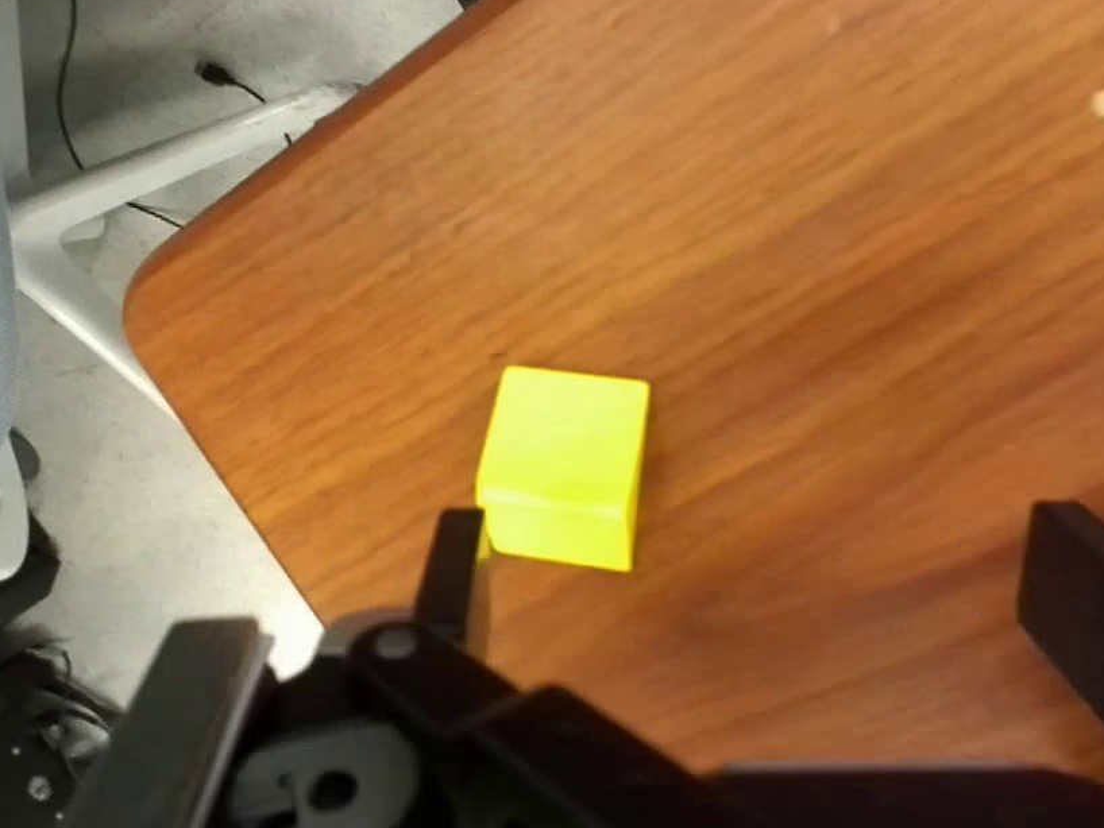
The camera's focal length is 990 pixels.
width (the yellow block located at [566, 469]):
0.031 metres.
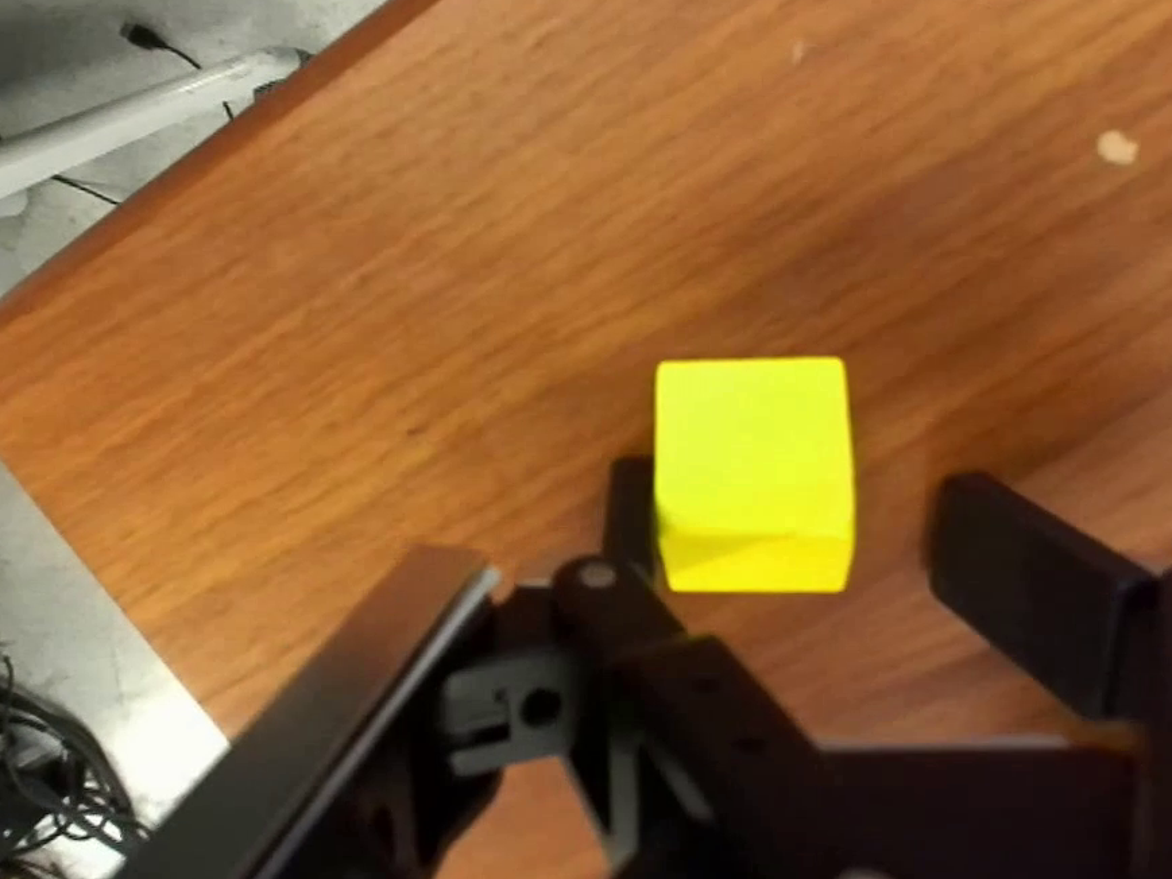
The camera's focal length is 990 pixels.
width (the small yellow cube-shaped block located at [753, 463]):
0.029 metres.
